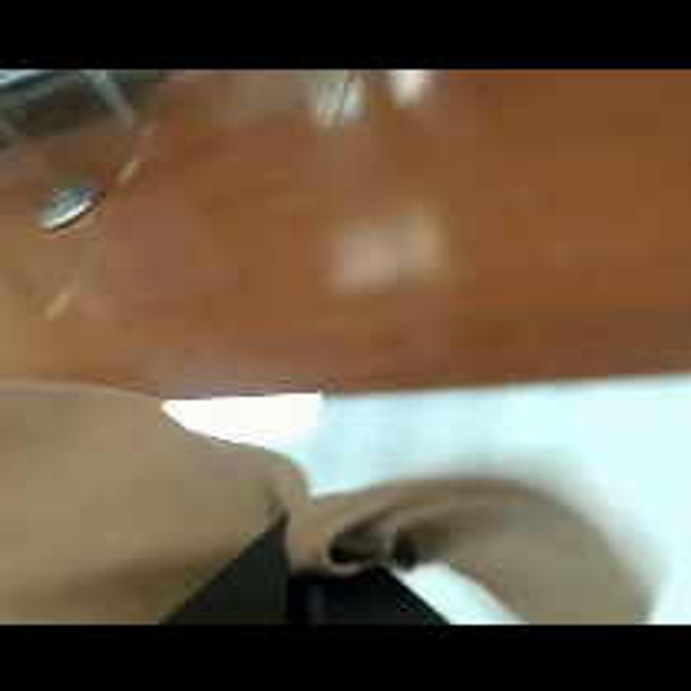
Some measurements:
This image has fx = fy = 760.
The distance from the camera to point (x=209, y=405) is 33.2 inches.
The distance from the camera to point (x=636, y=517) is 24.6 inches.
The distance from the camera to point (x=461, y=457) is 27.8 inches.
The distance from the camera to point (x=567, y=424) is 27.2 inches.
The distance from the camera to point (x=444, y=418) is 28.9 inches.
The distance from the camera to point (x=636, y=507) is 24.7 inches.
